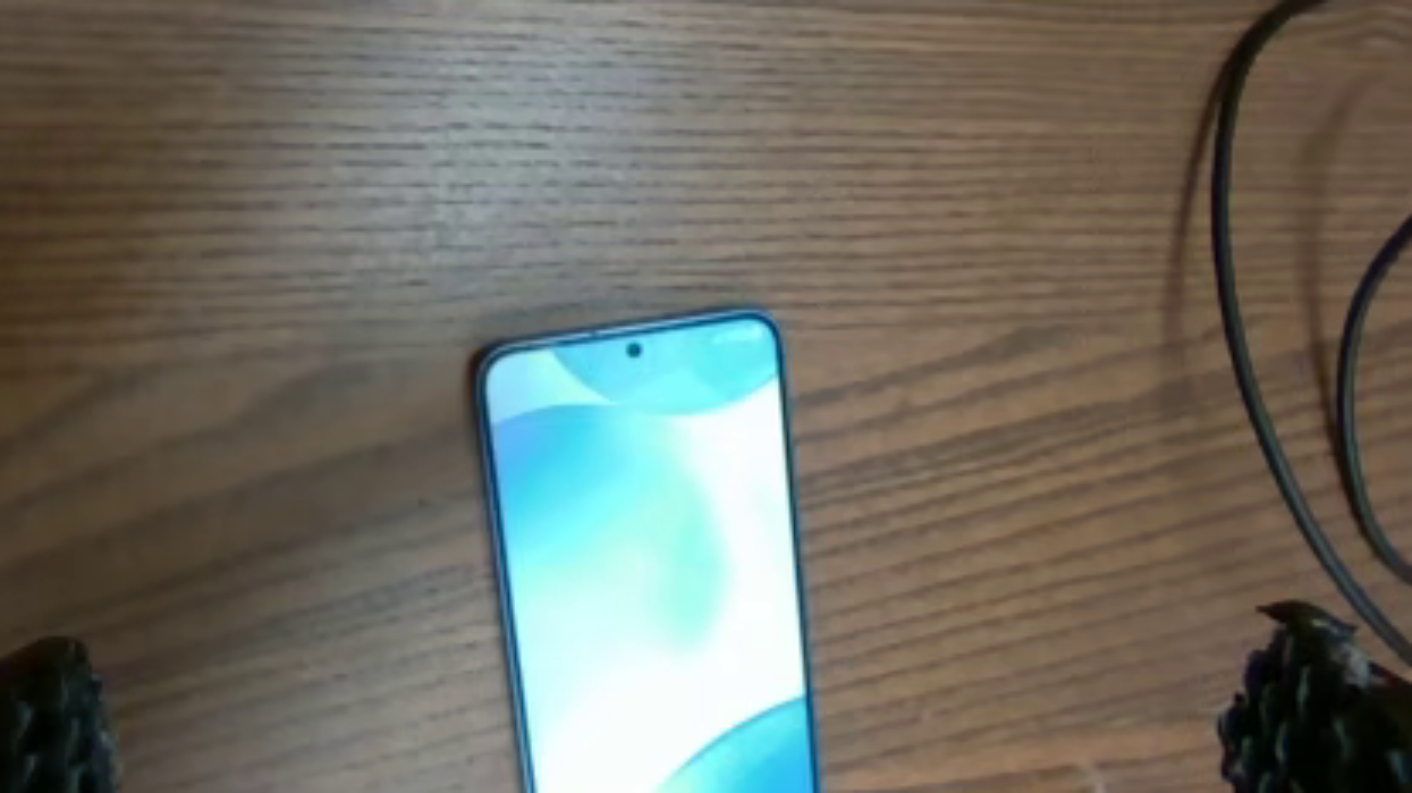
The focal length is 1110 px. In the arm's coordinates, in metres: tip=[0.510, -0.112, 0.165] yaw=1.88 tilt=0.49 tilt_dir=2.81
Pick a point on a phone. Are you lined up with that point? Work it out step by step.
Phone: at (631, 413)
Spot straight below the gripper: (413, 402)
Offset right in the picture ≈ 0.049 m
Offset up in the picture ≈ -0.003 m
Picture right, in the arm's axes = (cos(yaw), sin(yaw)) = (cos(1.88), sin(1.88)) = (-0.304, 0.953)
Picture up, in the arm's axes = (-sin(yaw), cos(yaw)) = (-0.953, -0.304)
Move = offset right × picture right + offset up × picture up = 0.049 × (-0.304, 0.953) + (-0.003) × (-0.953, -0.304) = (-0.012, 0.048) m
Goal = tip + move = (0.510, -0.112) + (-0.012, 0.048) = (0.498, -0.064) m
Distance to move = √((-0.012)² + 0.048²) = 0.049 m
Lined up (within 0.02 m)? 0.049 ≥ 0.02, so no
